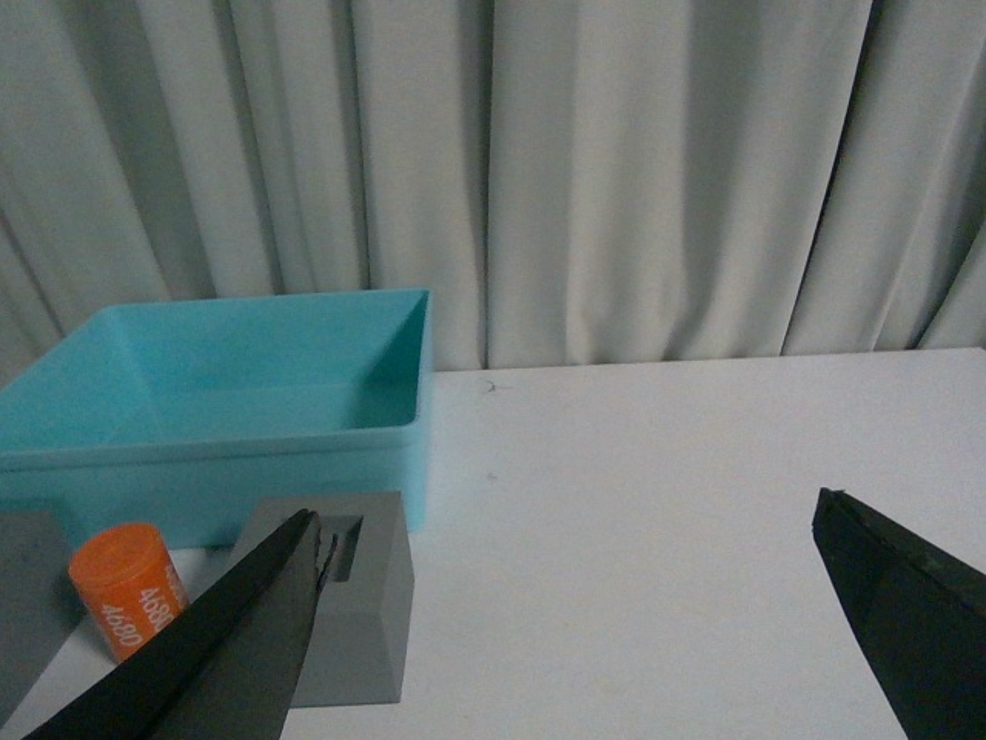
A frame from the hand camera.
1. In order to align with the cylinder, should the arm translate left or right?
left
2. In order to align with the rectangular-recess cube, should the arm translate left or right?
left
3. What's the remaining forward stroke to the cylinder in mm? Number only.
152
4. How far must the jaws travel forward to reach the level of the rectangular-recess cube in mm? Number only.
127
